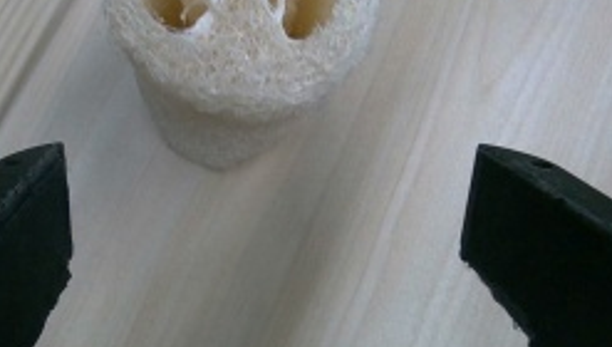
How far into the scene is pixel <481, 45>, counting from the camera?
roughly 201 mm
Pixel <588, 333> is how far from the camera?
roughly 79 mm
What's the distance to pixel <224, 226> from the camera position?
roughly 180 mm
